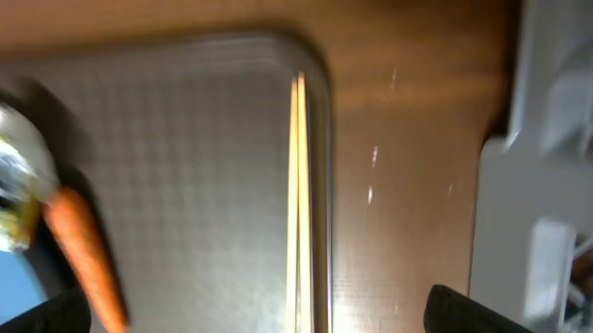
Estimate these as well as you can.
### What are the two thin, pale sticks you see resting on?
They are lying side by side on a dark tray, along its right edge.

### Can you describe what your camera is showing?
A dark tray on a brown wooden surface holds two thin pale sticks, with a blurry orange object and other items at the left and grey objects at the right.

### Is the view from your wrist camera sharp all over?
No, much of the image is blurry, especially toward the left side and the corners.

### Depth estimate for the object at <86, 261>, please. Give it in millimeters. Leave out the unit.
269

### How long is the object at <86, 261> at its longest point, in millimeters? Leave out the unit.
123

